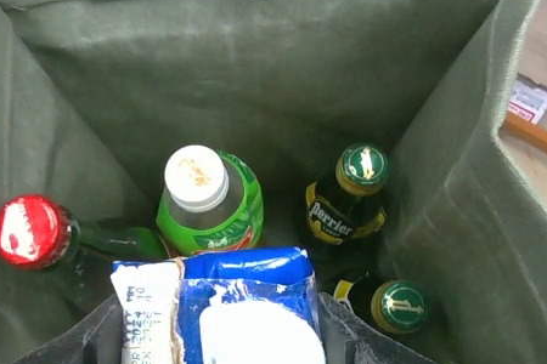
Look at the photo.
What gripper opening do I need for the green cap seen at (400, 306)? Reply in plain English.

The width of the green cap seen at (400, 306) is 1.1 inches.

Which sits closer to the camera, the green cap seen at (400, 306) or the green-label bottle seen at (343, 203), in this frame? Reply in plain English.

Weighing the green cap seen at (400, 306) against the green-label bottle seen at (343, 203) for camera distance, the nearer is the green cap.

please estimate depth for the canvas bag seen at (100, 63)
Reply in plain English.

From the lens, the canvas bag seen at (100, 63) is about 9.4 inches away.

